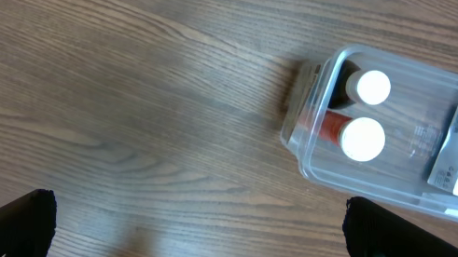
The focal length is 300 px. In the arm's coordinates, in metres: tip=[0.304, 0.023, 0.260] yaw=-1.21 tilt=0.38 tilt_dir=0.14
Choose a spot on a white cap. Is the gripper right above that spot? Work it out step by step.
White cap: at (362, 138)
Spot straight below the gripper: (179, 108)
Gap right in the image ≈ 0.135 m
Gap up in the image ≈ -0.005 m
Image right, in the arm's axes = (cos(yaw), sin(yaw)) = (cos(-1.21), sin(-1.21)) = (0.353, -0.936)
Image up, in the arm's axes = (-sin(yaw), cos(yaw)) = (0.936, 0.353)
Move = gap right * image right + gap up * image up = 0.135 * (0.353, -0.936) + (-0.005) * (0.936, 0.353) = (0.043, -0.128) m
New position = tip + move = (0.304, 0.023) + (0.043, -0.128) = (0.347, -0.105) m
Length of the move = sqrt(0.043^2 + (-0.128)^2) = 0.135 m
Lined up (within 0.02 m)? 0.135 >= 0.02, so no
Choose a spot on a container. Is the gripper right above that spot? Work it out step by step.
Container: at (387, 179)
Spot straight below the gripper: (179, 108)
Gap right in the image ≈ 0.270 m
Gap up in the image ≈ -0.092 m
Image right, in the arm's axes = (cos(yaw), sin(yaw)) = (cos(-1.21), sin(-1.21)) = (0.353, -0.936)
Image up, in the arm's axes = (-sin(yaw), cos(yaw)) = (0.936, 0.353)
Move = gap right * image right + gap up * image up = 0.270 * (0.353, -0.936) + (-0.092) * (0.936, 0.353) = (0.009, -0.285) m
New position = tip + move = (0.304, 0.023) + (0.009, -0.285) = (0.313, -0.262) m
Length of the move = sqrt(0.009^2 + (-0.285)^2) = 0.285 m
Lined up (within 0.02 m)? 0.285 >= 0.02, so no
